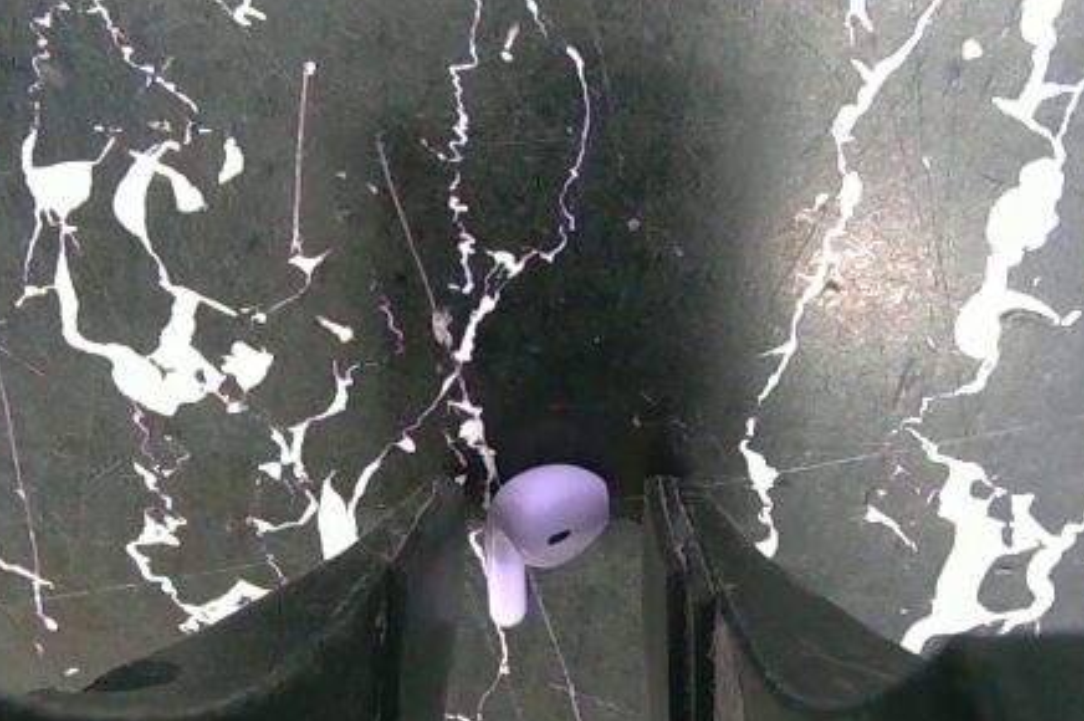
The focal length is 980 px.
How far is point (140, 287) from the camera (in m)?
0.137
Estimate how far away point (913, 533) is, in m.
0.154
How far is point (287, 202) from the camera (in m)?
0.130
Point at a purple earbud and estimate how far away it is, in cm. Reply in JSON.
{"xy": [550, 510], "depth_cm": 14.7}
